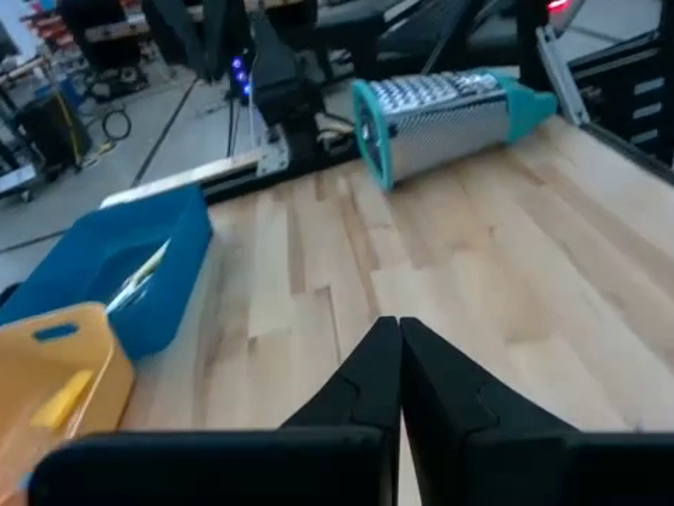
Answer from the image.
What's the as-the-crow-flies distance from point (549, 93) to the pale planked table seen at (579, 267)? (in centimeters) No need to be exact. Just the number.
32
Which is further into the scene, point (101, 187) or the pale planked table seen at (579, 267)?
point (101, 187)
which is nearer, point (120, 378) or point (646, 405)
point (646, 405)
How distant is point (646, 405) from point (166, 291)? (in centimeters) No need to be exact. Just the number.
43
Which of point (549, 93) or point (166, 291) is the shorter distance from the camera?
point (166, 291)
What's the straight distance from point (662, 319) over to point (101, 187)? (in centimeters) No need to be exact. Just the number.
375
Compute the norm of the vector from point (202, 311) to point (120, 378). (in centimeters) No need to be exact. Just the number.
11
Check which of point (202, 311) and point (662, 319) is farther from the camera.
point (202, 311)
